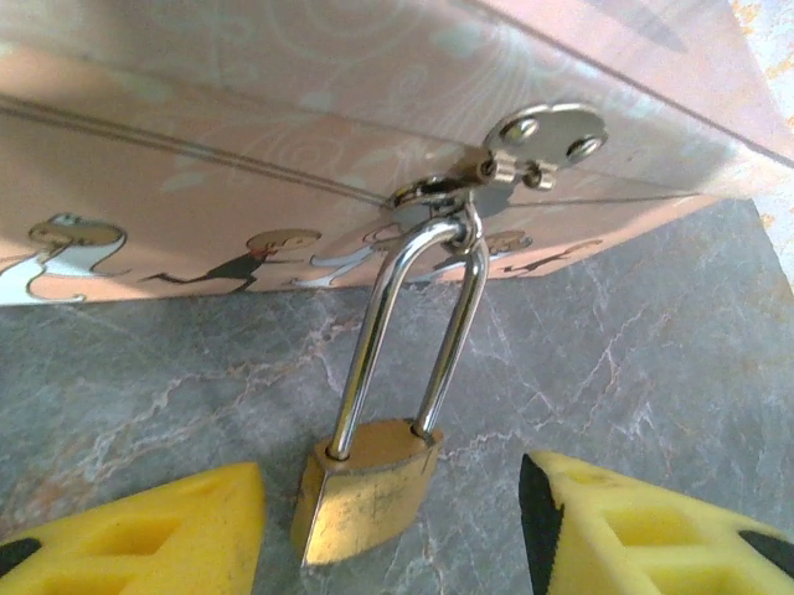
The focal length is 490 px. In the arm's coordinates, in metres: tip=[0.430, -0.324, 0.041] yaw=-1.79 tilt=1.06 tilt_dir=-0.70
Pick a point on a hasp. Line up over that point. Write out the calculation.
Hasp: pixel (545, 135)
Spot straight below the gripper: (392, 479)
Error right in the picture ≈ -0.013 m, ignoring height (the point only appears right of the landing spot because of the viewpoint)
Error up in the picture ≈ 0.041 m
Picture right, in the arm's axes = (cos(yaw), sin(yaw)) = (cos(-1.79), sin(-1.79)) = (-0.217, -0.976)
Picture up, in the arm's axes = (-sin(yaw), cos(yaw)) = (0.976, -0.217)
Move = error right · picture right + error up · picture up = -0.013 · (-0.217, -0.976) + 0.041 · (0.976, -0.217) = (0.043, 0.004) m
New position = tip + move = (0.430, -0.324) + (0.043, 0.004) = (0.473, -0.320) m
Distance to move = √(0.043² + 0.004²) = 0.043 m
Lined up before moving (within 0.02 m)? 0.043 ≥ 0.02, so no
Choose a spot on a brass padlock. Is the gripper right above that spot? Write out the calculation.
Brass padlock: pixel (366, 487)
Spot straight below the gripper: (392, 479)
Error right in the picture ≈ -0.004 m
Error up in the picture ≈ -0.002 m
Picture right, in the arm's axes = (cos(yaw), sin(yaw)) = (cos(-1.79), sin(-1.79)) = (-0.217, -0.976)
Picture up, in the arm's axes = (-sin(yaw), cos(yaw)) = (0.976, -0.217)
Move = error right · picture right + error up · picture up = -0.004 · (-0.217, -0.976) + (-0.002) · (0.976, -0.217) = (-0.001, 0.004) m
New position = tip + move = (0.430, -0.324) + (-0.001, 0.004) = (0.429, -0.320) m
Distance to move = √((-0.001)² + 0.004²) = 0.004 m
Lined up (within 0.02 m)? 0.004 < 0.02, so yes
